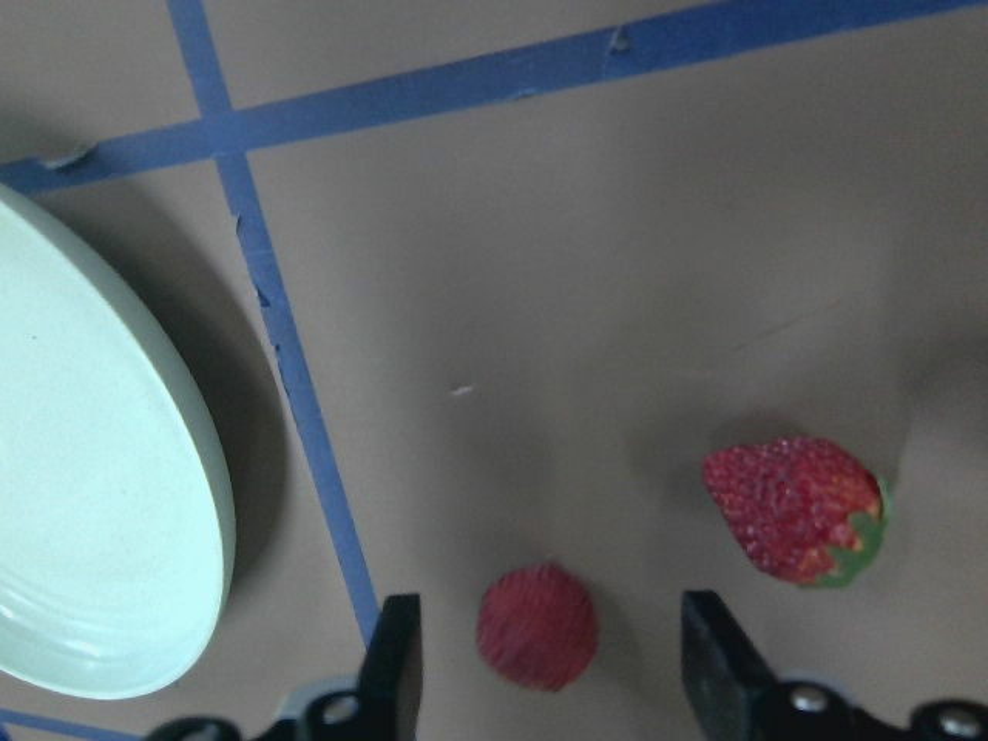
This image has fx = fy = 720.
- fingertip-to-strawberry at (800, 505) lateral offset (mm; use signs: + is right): +49
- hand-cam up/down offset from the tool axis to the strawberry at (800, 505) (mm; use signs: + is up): +33
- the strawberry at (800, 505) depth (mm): 144
